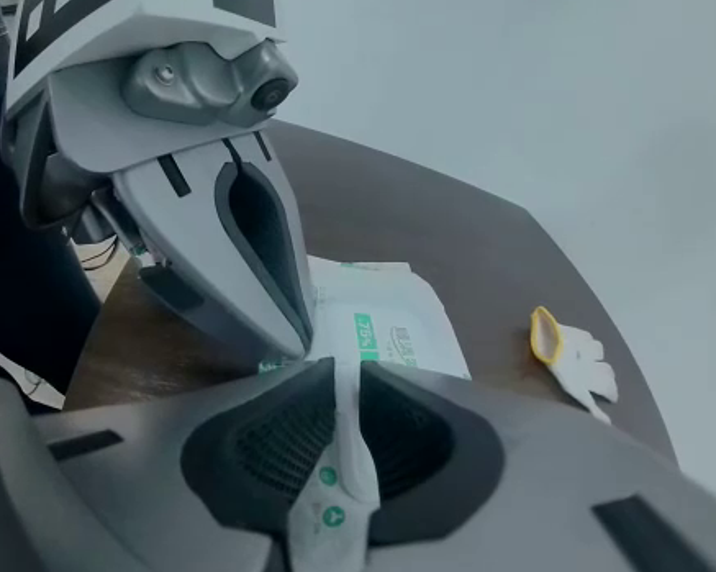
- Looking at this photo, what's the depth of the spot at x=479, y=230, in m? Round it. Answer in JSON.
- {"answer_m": 0.41}
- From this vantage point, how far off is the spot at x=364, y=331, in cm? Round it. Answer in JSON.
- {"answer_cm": 14}
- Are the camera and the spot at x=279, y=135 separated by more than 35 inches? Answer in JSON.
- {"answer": false}
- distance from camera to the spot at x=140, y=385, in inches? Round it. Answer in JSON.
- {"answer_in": 4}
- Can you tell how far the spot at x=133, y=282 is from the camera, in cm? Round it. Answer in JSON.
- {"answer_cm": 14}
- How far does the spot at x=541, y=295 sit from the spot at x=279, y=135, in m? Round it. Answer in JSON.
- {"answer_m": 0.52}
